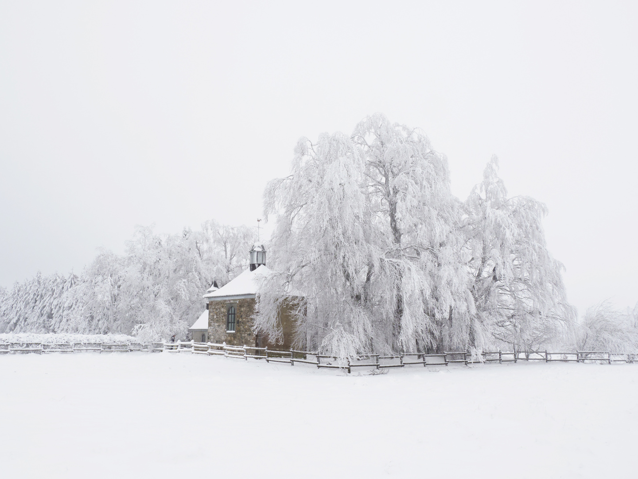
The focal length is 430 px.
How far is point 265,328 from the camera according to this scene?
20680 mm

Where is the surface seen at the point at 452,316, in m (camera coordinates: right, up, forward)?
(6.71, -3.90, 21.55)

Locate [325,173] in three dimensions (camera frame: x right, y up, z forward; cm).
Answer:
(30, 306, 1968)

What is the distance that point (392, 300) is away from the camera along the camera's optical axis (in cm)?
1931

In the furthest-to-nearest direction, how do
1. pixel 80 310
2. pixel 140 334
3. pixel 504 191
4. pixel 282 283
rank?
1. pixel 80 310
2. pixel 140 334
3. pixel 504 191
4. pixel 282 283

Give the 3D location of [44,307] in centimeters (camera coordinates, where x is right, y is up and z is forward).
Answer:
(-3817, -938, 5880)

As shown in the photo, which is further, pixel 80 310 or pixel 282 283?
pixel 80 310

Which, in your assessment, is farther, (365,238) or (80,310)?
(80,310)

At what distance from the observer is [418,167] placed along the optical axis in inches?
836

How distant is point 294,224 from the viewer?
2102cm

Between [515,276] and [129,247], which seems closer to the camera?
[515,276]

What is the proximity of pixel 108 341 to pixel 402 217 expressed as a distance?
2320 centimetres

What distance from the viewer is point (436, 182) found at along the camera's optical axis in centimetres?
2118

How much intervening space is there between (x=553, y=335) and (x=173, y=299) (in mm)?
31298

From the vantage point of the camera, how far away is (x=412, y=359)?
823 inches

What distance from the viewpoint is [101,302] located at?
116 ft

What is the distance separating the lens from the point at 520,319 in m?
23.3

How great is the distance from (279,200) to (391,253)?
6.07 m

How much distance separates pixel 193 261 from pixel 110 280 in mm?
7581

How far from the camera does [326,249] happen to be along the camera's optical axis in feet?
64.4

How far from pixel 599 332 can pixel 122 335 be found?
32765 millimetres

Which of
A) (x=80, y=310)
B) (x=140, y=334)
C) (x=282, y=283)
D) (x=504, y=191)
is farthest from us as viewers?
(x=80, y=310)

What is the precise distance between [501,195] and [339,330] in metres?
12.9
